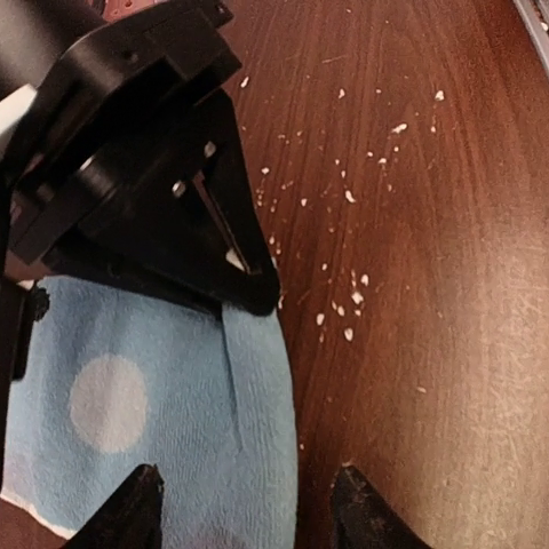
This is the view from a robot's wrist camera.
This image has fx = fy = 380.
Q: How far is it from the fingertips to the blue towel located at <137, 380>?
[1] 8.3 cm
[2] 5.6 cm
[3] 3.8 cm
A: [1] 8.3 cm
